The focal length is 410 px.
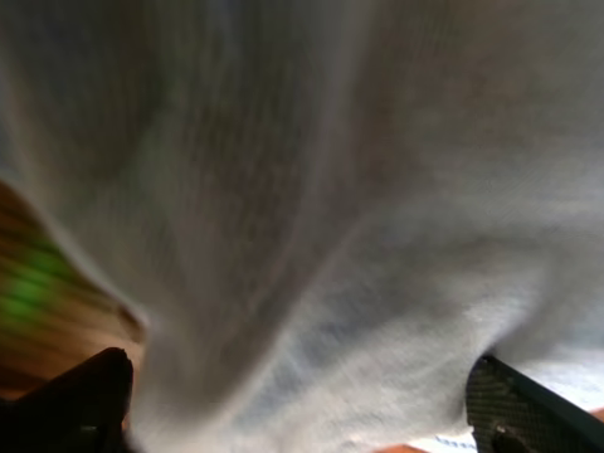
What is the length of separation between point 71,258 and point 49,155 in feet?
0.08

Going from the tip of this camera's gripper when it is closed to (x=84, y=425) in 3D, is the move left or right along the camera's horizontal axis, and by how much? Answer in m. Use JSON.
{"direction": "left", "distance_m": 0.041}

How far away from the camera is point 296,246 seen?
0.07 m

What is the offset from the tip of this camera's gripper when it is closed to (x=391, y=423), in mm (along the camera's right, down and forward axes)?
(22, 13, 1)

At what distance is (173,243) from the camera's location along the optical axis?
0.242 ft

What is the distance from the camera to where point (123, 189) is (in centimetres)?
6.7

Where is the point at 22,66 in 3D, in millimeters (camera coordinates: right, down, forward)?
(-37, -21, 53)

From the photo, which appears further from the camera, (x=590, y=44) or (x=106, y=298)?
(x=106, y=298)

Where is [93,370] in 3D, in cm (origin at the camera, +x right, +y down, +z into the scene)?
(-4.1, 2.8, 8.0)

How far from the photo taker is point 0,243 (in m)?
0.08

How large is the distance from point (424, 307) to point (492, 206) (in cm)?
2.5

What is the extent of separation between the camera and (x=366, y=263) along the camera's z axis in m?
0.07

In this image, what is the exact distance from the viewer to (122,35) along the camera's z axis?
5.1 centimetres

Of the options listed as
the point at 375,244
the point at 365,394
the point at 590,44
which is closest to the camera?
the point at 590,44

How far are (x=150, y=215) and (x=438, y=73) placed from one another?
5.0 cm

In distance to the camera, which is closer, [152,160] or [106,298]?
[152,160]

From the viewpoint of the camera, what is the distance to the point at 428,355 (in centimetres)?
8.5

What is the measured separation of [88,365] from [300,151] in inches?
2.39

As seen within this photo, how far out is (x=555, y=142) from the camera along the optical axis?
56mm

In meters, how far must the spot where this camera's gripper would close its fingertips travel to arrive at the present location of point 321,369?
0.009

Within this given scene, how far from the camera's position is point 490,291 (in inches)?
2.96

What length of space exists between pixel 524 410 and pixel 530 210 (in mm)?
37

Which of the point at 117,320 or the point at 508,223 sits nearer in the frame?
the point at 508,223

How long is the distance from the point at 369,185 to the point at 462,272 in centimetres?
2.6

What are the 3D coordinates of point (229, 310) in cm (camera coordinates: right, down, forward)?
(-1.4, 1.7, 8.1)

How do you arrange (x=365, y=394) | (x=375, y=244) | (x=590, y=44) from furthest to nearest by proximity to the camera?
(x=365, y=394) → (x=375, y=244) → (x=590, y=44)
